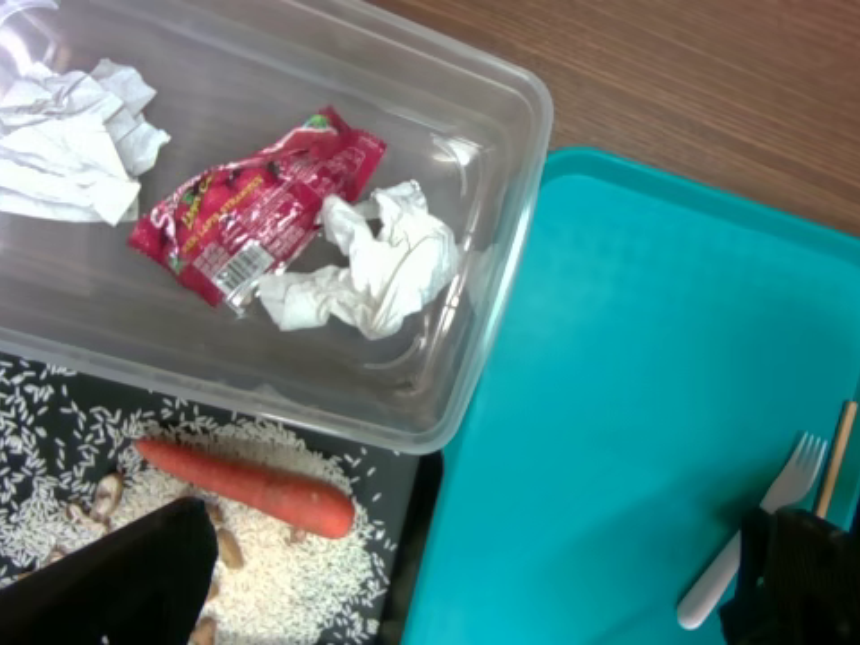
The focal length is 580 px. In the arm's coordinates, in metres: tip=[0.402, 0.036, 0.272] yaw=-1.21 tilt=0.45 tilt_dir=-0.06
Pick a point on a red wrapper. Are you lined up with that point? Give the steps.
Red wrapper: at (230, 226)
Where the gripper would land: (406, 355)
Offset right in the picture ≈ -0.098 m
Offset up in the picture ≈ 0.074 m
Picture right, in the arm's axes = (cos(yaw), sin(yaw)) = (cos(-1.21), sin(-1.21)) = (0.353, -0.936)
Picture up, in the arm's axes = (-sin(yaw), cos(yaw)) = (0.936, 0.353)
Move = offset right × picture right + offset up × picture up = -0.098 × (0.353, -0.936) + 0.074 × (0.936, 0.353) = (0.035, 0.118) m
New position = tip + move = (0.402, 0.036) + (0.035, 0.118) = (0.437, 0.154) m
Length of the move = √(0.035² + 0.118²) = 0.123 m
Lined up (within 0.02 m)? 0.123 ≥ 0.02, so no
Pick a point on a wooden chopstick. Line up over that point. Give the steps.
Wooden chopstick: at (851, 404)
Where the gripper would land: (406, 355)
Offset right in the picture ≈ 0.320 m
Offset up in the picture ≈ -0.038 m
Picture right, in the arm's axes = (cos(yaw), sin(yaw)) = (cos(-1.21), sin(-1.21)) = (0.353, -0.936)
Picture up, in the arm's axes = (-sin(yaw), cos(yaw)) = (0.936, 0.353)
Move = offset right × picture right + offset up × picture up = 0.320 × (0.353, -0.936) + (-0.038) × (0.936, 0.353) = (0.077, -0.313) m
New position = tip + move = (0.402, 0.036) + (0.077, -0.313) = (0.479, -0.277) m
Length of the move = √(0.077² + (-0.313)²) = 0.322 m
Lined up to begin with (within 0.02 m)? 0.322 ≥ 0.02, so no
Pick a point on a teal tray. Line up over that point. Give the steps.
Teal tray: at (708, 316)
Where the gripper would land: (406, 355)
Offset right in the picture ≈ 0.206 m
Offset up in the picture ≈ 0.025 m
Picture right, in the arm's axes = (cos(yaw), sin(yaw)) = (cos(-1.21), sin(-1.21)) = (0.353, -0.936)
Picture up, in the arm's axes = (-sin(yaw), cos(yaw)) = (0.936, 0.353)
Move = offset right × picture right + offset up × picture up = 0.206 × (0.353, -0.936) + 0.025 × (0.936, 0.353) = (0.096, -0.184) m
New position = tip + move = (0.402, 0.036) + (0.096, -0.184) = (0.498, -0.148) m
Length of the move = √(0.096² + (-0.184)²) = 0.208 m
Lined up to begin with (within 0.02 m)? 0.208 ≥ 0.02, so no
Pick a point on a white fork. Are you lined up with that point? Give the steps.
White fork: at (791, 484)
Where the gripper would land: (406, 355)
Offset right in the picture ≈ 0.274 m
Offset up in the picture ≈ -0.096 m
Picture right, in the arm's axes = (cos(yaw), sin(yaw)) = (cos(-1.21), sin(-1.21)) = (0.353, -0.936)
Picture up, in the arm's axes = (-sin(yaw), cos(yaw)) = (0.936, 0.353)
Move = offset right × picture right + offset up × picture up = 0.274 × (0.353, -0.936) + (-0.096) × (0.936, 0.353) = (0.007, -0.290) m
New position = tip + move = (0.402, 0.036) + (0.007, -0.290) = (0.409, -0.254) m
Length of the move = √(0.007² + (-0.290)²) = 0.290 m
Lined up (within 0.02 m)? 0.290 ≥ 0.02, so no
